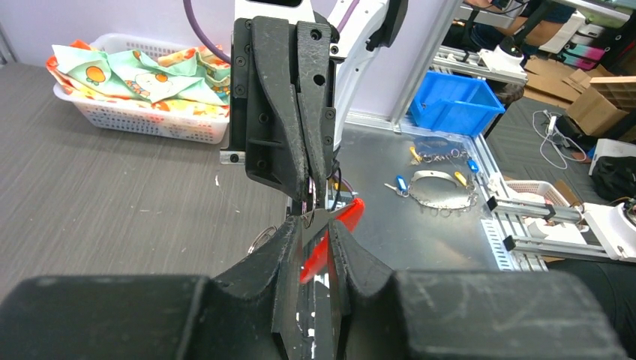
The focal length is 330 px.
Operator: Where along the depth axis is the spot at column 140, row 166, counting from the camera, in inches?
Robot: ~26.3 inches
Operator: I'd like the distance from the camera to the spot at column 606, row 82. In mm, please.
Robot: ~2721 millimetres
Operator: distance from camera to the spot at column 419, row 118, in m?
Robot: ~0.947 metres
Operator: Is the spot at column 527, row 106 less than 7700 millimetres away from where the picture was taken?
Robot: yes
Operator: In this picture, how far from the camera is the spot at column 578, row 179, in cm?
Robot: ~247.4 centimetres
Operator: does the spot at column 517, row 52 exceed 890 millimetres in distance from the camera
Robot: yes
